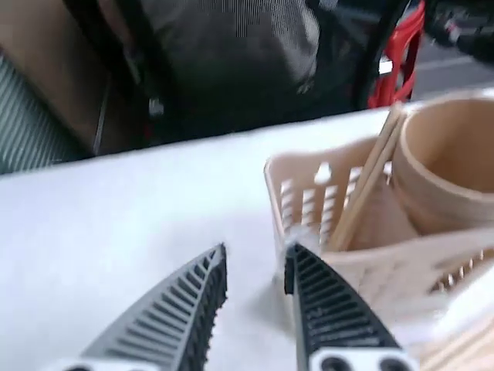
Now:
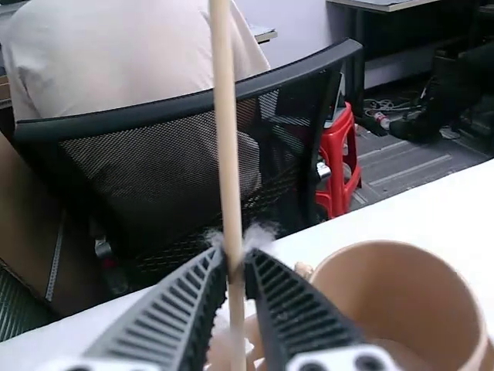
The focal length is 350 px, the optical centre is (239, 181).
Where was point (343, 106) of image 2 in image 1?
[416, 6]
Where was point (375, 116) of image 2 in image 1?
[445, 25]
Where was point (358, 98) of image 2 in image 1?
[431, 2]
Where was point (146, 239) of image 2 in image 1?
[196, 106]
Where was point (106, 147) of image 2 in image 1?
out of view
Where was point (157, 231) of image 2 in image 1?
[208, 100]
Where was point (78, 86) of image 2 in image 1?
out of view
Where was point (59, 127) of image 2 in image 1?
out of view
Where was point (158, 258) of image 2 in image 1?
[204, 127]
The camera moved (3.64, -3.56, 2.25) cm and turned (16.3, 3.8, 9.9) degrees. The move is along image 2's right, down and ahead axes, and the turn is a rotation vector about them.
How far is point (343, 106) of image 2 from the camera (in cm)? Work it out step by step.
Same point in image 1: (416, 6)
Lens distortion: small
Without the rotation = (416, 6) rotated by (-16.3, -3.8, -9.9) degrees = (352, 98)
Shift in x = 352 − 343 = 9 px, too small to triangulate
Depth ≈ 113.0 cm
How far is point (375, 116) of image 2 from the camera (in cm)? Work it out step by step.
Same point in image 1: (445, 25)
Lens distortion: small
Without the rotation = (445, 25) rotated by (-16.3, -3.8, -9.9) degrees = (381, 110)
Shift in x = 381 − 375 = 6 px, too small to triangulate
Depth ≈ 146.9 cm
